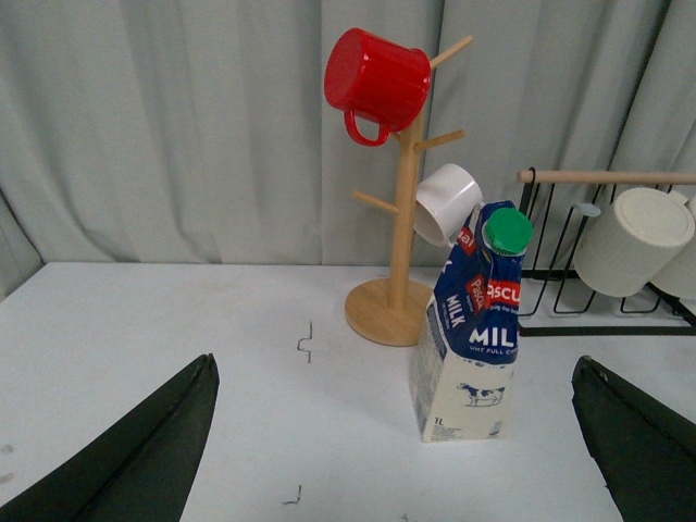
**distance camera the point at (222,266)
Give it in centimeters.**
About 62.5 centimeters from the camera.

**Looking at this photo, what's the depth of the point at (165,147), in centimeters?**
It's about 50.6 centimeters away.

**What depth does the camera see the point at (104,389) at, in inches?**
Somewhere near 16.7 inches.

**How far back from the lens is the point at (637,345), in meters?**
Approximately 0.494 meters.

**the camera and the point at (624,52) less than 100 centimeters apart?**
yes

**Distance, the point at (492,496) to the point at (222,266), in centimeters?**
approx 44.9 centimeters

